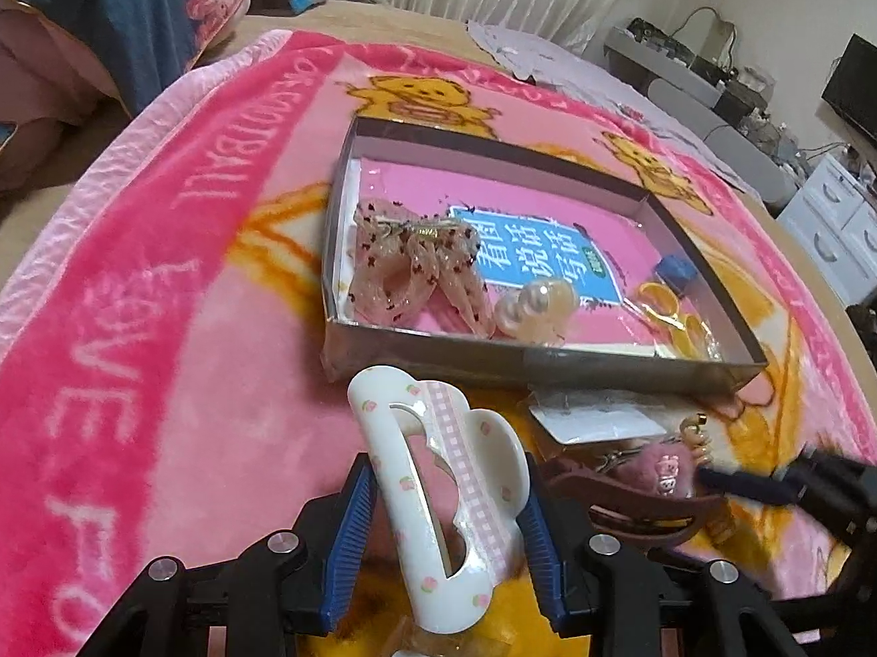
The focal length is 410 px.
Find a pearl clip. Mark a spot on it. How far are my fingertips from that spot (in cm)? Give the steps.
Where the fingertips would meet: pixel (439, 474), depth ≈ 13.1 cm
Pearl clip: pixel (539, 309), depth ≈ 19.2 cm
Forward = object depth − fingertip depth = 19.2 − 13.1 = 6.1 cm
Right of the fingertips ≈ 4.7 cm
Down from the fingertips ≈ -6.2 cm
Total distance = √(forward² + right² + down²) = √(6.1² + 4.7² + (-6.2)²) = 9.9 cm
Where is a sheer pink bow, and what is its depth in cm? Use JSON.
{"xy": [405, 262], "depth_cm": 19.6}
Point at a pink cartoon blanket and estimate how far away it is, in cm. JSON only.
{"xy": [108, 375], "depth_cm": 14.7}
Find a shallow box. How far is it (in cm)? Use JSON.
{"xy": [609, 359], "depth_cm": 18.6}
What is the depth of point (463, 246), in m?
0.212
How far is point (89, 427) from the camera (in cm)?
13.1
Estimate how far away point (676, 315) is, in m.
0.268
